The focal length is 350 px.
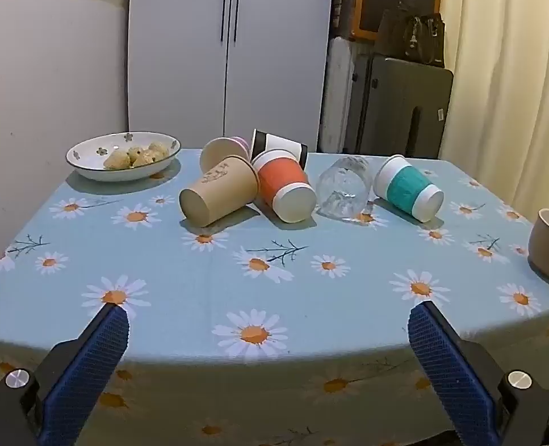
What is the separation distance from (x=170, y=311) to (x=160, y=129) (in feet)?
5.253

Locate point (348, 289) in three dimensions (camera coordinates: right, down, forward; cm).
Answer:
(7.4, 6.6, 34.2)

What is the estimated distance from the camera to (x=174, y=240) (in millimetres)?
393

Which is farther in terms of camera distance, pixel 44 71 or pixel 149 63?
pixel 149 63

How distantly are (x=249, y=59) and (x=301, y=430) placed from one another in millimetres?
1643

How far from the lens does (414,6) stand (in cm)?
128.3

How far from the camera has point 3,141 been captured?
24.89 inches

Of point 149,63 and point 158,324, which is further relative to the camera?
point 149,63

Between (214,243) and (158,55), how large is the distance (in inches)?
58.88

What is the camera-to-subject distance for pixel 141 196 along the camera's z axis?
1.592ft

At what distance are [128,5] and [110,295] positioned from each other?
1.723m

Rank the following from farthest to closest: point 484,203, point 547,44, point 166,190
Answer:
point 547,44 > point 484,203 > point 166,190

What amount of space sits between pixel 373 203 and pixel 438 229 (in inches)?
4.28

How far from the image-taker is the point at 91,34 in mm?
1077

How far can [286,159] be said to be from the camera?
0.471 m

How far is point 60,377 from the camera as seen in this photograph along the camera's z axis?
6.7 cm

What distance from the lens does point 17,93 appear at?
66.7 centimetres

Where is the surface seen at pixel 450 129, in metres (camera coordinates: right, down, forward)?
(0.763, -0.399, 1.345)

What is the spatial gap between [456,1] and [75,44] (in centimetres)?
155.2

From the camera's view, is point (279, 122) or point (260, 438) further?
point (279, 122)

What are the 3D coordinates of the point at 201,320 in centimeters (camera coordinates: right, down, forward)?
(-6.2, 8.3, 28.8)

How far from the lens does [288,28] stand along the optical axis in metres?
1.544

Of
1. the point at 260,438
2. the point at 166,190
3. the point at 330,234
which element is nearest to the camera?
the point at 260,438
